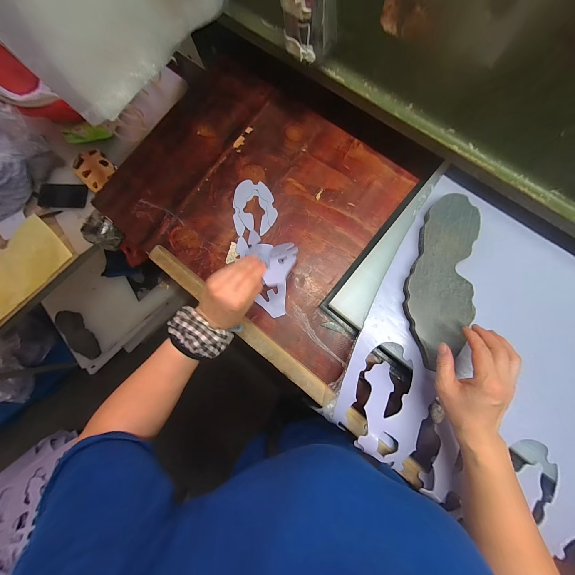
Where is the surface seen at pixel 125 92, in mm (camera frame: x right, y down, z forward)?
(-223, -270, 337)

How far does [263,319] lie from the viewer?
0.471m

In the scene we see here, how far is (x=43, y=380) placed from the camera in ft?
3.996

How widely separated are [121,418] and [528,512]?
47.9 centimetres

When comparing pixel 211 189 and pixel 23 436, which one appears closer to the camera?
pixel 211 189

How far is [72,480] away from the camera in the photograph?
0.792ft

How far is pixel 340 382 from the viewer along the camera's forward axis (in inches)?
16.05

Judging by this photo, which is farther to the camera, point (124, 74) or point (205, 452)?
point (205, 452)

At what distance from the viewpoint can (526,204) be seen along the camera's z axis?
36.4 cm

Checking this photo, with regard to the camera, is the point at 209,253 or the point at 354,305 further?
the point at 209,253

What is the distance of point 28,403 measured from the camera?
4.015 ft

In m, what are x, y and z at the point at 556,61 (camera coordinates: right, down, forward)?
(0.276, -0.231, 0.249)

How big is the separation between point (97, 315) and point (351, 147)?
49.86 inches

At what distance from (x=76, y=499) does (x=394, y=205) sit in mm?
588

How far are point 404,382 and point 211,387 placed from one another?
120.2 centimetres

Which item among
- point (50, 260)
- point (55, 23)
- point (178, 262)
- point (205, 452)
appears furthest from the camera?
point (205, 452)

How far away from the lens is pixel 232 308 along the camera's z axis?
324mm

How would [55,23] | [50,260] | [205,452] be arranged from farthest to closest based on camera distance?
[205,452], [50,260], [55,23]

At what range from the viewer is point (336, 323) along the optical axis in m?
0.455

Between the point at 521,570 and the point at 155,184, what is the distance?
0.788m

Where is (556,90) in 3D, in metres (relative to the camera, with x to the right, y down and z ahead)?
(0.293, -0.215, 0.265)

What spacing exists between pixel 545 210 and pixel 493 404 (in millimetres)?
291

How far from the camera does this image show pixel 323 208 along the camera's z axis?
0.489 metres
